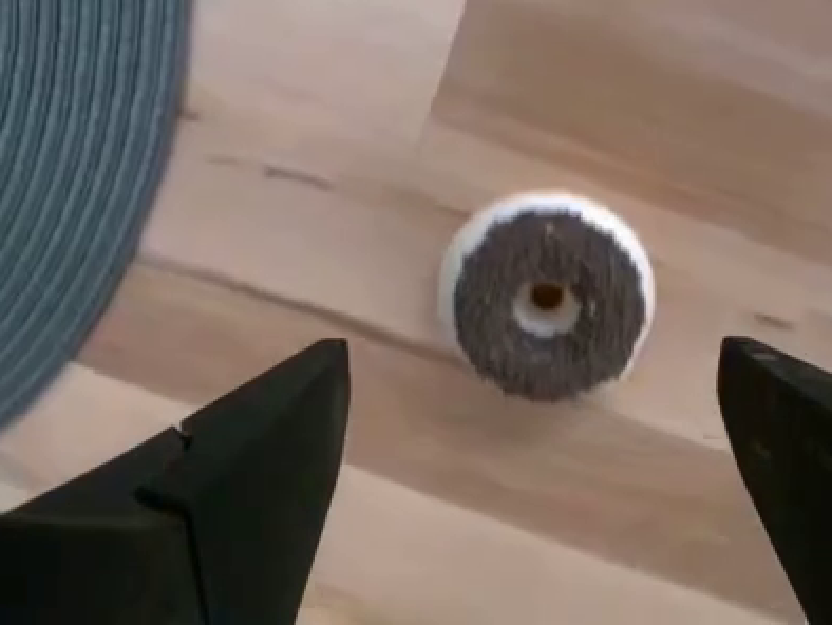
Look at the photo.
- you're the gripper. is the chocolate donut located at <545, 294> less than 100 millimetres from your fingertips? Yes or no?
= Yes
